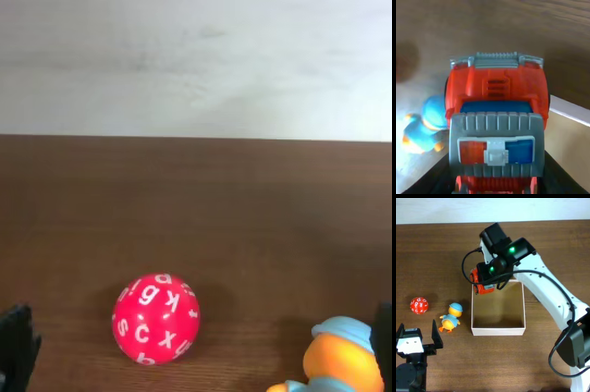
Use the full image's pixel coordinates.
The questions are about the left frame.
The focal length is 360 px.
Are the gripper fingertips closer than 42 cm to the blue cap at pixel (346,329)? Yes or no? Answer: yes
